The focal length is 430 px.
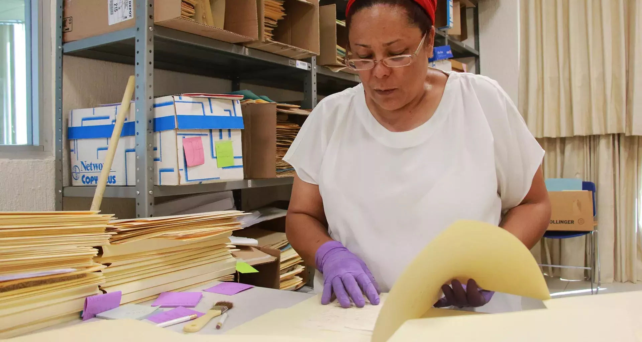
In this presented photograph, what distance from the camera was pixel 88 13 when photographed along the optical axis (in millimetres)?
1542

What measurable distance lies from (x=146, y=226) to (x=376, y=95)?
24.9 inches

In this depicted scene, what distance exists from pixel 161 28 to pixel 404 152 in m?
0.92

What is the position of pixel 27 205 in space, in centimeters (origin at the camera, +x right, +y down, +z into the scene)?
(-104, 12, 153)

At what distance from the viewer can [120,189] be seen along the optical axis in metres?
1.50

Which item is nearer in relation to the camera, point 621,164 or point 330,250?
point 330,250

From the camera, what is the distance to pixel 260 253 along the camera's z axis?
1.48 meters

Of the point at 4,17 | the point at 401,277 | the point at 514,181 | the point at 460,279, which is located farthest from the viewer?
the point at 4,17

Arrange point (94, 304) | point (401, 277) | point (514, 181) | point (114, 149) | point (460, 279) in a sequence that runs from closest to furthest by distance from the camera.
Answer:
point (401, 277) → point (460, 279) → point (94, 304) → point (514, 181) → point (114, 149)

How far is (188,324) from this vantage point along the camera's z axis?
0.79 m

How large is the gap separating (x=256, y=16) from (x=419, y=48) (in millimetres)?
827

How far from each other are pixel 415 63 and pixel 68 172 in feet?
4.49

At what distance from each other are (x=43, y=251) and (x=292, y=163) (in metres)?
0.61

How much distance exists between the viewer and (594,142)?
127 inches

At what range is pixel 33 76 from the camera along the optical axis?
1626 millimetres

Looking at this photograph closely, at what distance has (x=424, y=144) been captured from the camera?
107 centimetres

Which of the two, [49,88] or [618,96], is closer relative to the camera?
[49,88]

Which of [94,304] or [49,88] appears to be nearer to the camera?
[94,304]

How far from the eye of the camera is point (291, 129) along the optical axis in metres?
2.02

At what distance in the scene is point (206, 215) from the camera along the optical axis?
1.15m

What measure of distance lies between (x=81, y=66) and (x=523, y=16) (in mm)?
3193

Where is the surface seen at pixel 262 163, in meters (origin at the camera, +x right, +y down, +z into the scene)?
(-0.24, -0.03, 1.79)

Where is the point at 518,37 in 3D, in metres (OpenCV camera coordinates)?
(1.63, -1.11, 3.57)
